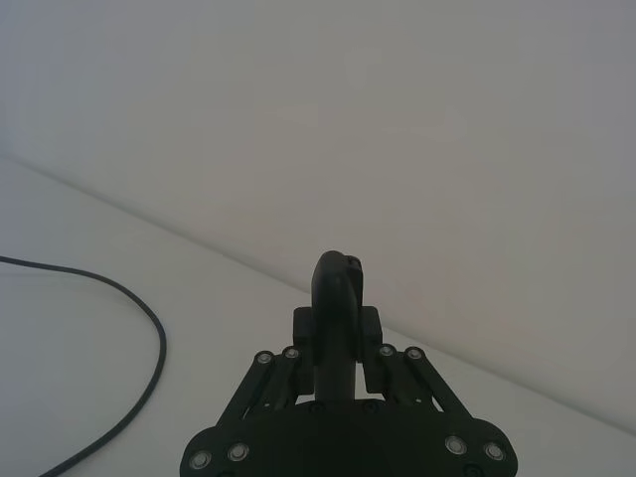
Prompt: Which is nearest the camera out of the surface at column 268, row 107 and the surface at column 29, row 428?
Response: The surface at column 29, row 428.

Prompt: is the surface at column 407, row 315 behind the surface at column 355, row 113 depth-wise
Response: Yes.

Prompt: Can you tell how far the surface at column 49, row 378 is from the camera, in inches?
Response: 10.7 inches.

